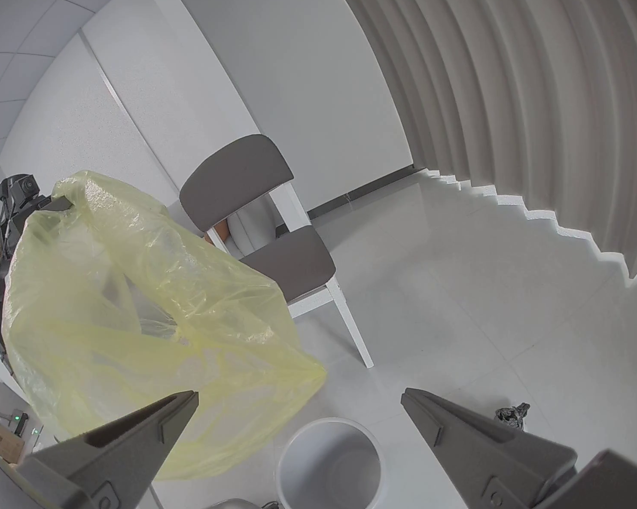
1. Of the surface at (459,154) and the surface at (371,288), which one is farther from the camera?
surface at (459,154)
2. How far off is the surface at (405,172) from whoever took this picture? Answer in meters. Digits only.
2.07
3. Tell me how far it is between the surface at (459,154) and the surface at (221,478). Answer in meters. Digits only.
2.18
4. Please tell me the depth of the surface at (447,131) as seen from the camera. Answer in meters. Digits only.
1.36
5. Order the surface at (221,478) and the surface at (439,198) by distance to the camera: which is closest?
surface at (221,478)
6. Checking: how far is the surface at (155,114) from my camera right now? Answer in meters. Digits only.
1.47
